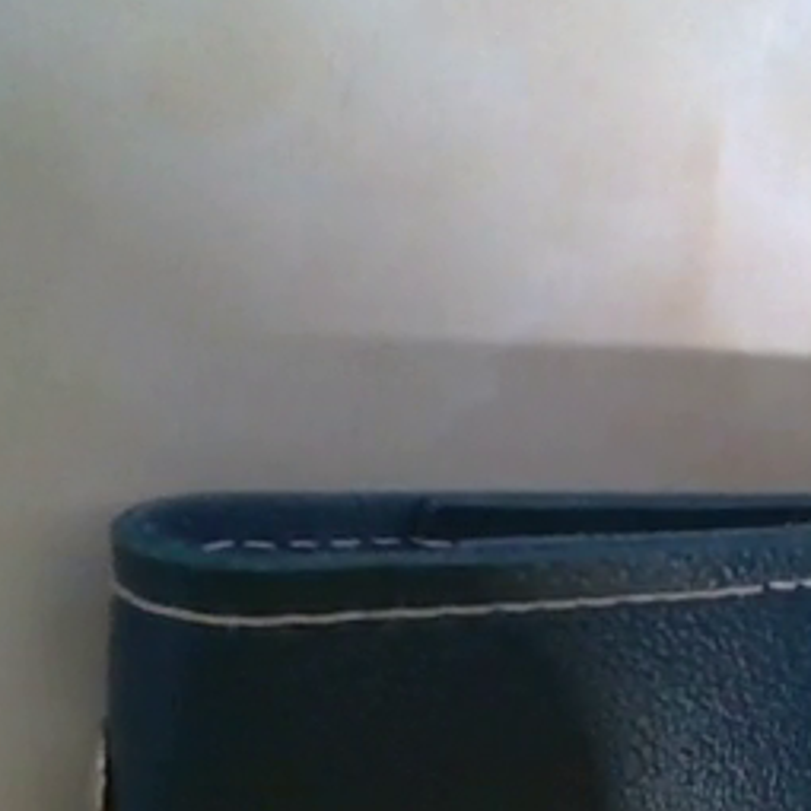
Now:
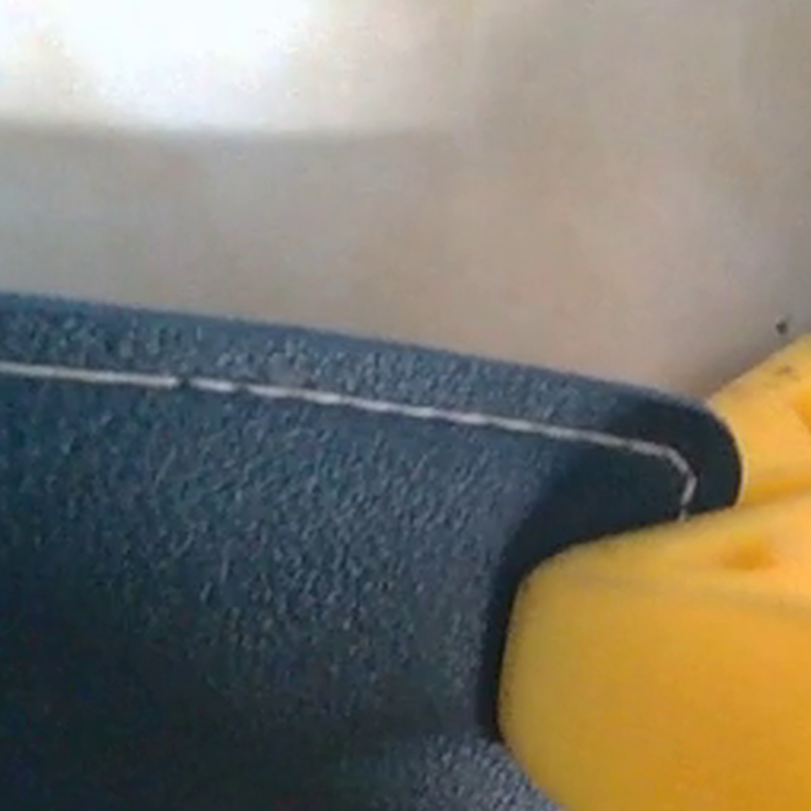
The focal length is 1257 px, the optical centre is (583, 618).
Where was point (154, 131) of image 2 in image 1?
[730, 344]
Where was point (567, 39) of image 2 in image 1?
out of view
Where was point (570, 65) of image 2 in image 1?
out of view
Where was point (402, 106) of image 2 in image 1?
out of view
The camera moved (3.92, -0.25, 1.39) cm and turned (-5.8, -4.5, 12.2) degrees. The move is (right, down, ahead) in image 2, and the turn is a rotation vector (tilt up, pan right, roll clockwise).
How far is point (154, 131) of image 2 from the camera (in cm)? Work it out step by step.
Same point in image 1: (730, 344)
Lens distortion: small
Corrected for the turn = (730, 344) rotated by (5.8, 4.5, -12.2) degrees = (758, 167)
Parallax in x = 758 - 154 = 604 px
Pixels from centre = 758 - 583 = 175 px
Depth = (focal length * move right - pixels from centre * move ahead) / parallax = (1257 * 3.92 - 175 * 1.39) / 604 = (4927.44 - 243.25) / 604 = 4684.19 / 604 = 7.8 cm
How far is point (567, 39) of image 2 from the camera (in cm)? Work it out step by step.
Same point in image 1: out of view, so can't triangulate
Depth by eye ≈ 9.2 cm
